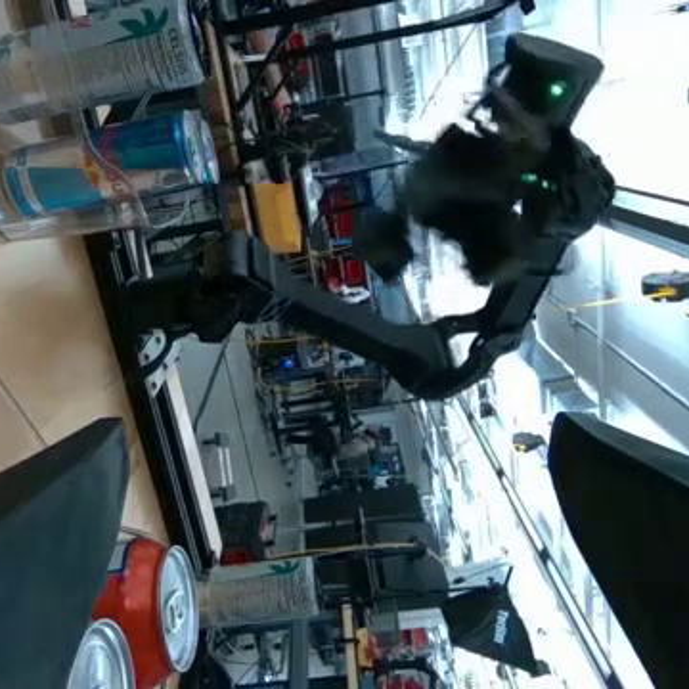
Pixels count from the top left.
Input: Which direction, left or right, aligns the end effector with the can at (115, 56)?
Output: left
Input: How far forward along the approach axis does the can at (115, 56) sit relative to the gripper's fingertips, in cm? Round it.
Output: around 30 cm
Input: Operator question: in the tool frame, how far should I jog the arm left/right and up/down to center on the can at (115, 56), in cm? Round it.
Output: 10 cm to the left; 9 cm up
